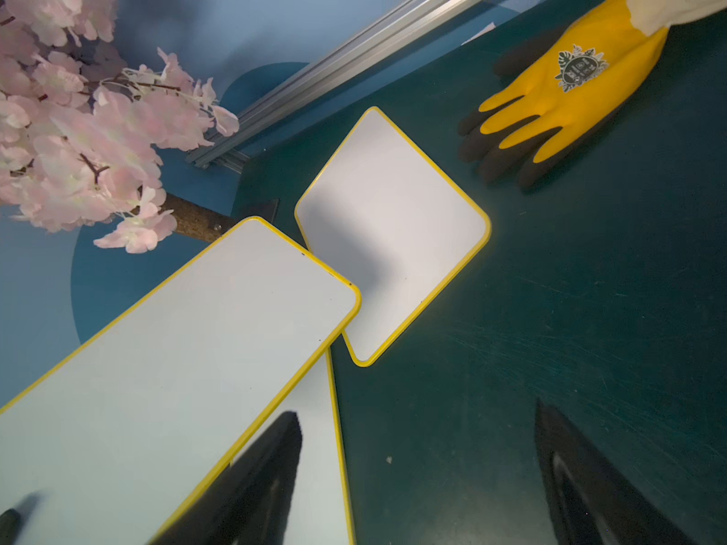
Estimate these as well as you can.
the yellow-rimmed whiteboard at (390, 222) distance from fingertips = 11.9 inches.
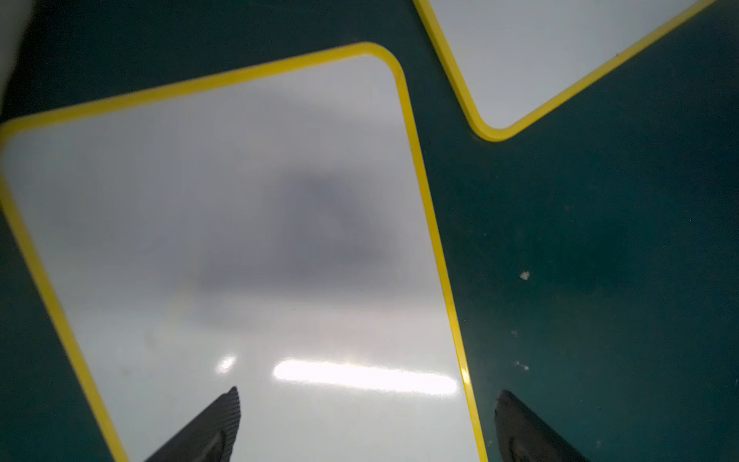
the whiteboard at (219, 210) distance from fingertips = 4.7 inches.
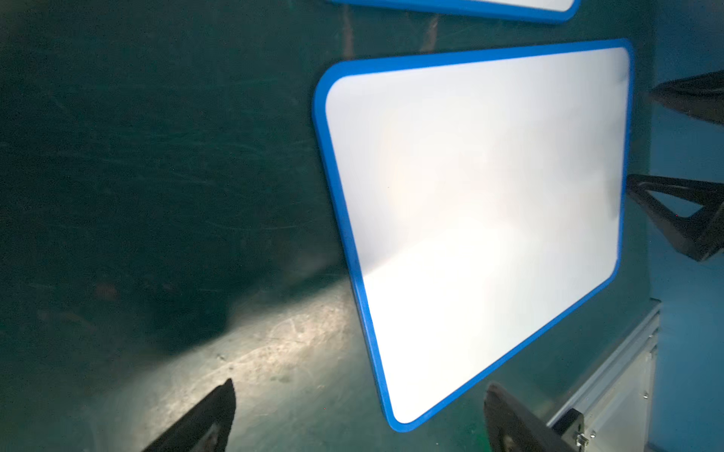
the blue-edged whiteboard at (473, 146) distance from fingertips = 5.9 inches.
